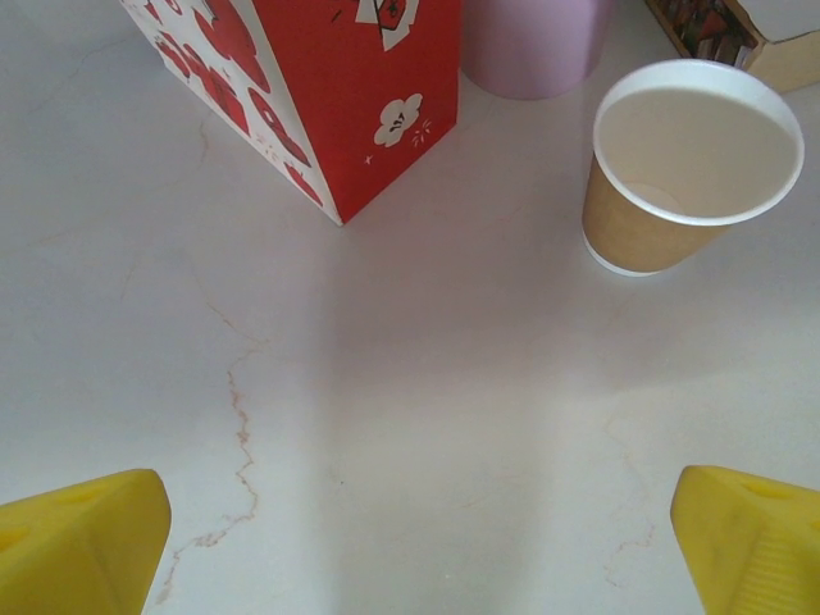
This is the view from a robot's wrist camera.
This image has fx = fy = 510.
(1) If the gripper must avoid moving toward the paper cup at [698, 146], should it shift right or left in the camera image?
Solution: left
(2) In a left-to-right mirrored copy of this picture, which half holds the paper cup: right or left?
Solution: left
